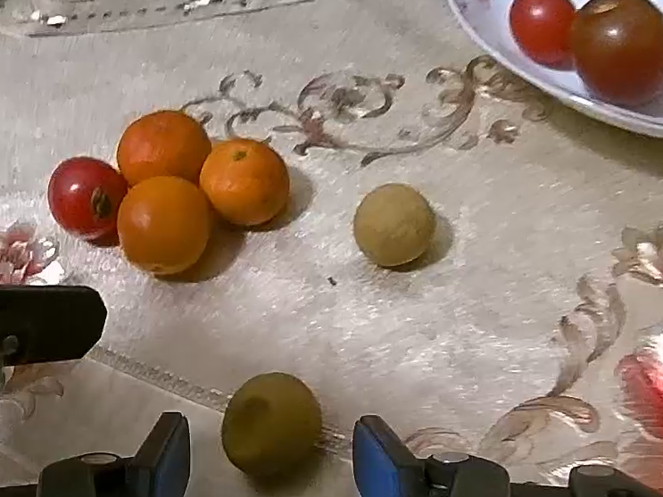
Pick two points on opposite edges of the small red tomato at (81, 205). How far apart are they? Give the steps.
Actual size ≈ 2.8 cm
Edges: (73, 234), (96, 159)
Size in the image = sqrt((96 - 73)^2 + (234 - 159)^2) = 78 px
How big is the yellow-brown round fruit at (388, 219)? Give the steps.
Actual size ≈ 2.5 cm
Edges: (365, 196), (422, 254)
Size in the image = sqrt((422 - 365)^2 + (254 - 196)^2) = 81 px
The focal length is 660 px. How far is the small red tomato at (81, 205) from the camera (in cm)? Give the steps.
Distance = focal length * actual size / size in the image = 660 * 2.8 / 78 = 23.7 cm
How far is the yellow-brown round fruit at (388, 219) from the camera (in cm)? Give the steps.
Distance = focal length * actual size / size in the image = 660 * 2.5 / 81 = 20.4 cm
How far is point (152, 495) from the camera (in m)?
0.094
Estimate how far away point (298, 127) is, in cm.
25.5
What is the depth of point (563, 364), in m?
0.177
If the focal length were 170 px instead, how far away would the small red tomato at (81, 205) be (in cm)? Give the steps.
Distance = focal length * actual size / size in the image = 170 * 2.8 / 78 = 6.1 cm
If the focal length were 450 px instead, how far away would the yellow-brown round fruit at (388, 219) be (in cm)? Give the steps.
Distance = focal length * actual size / size in the image = 450 * 2.5 / 81 = 13.9 cm
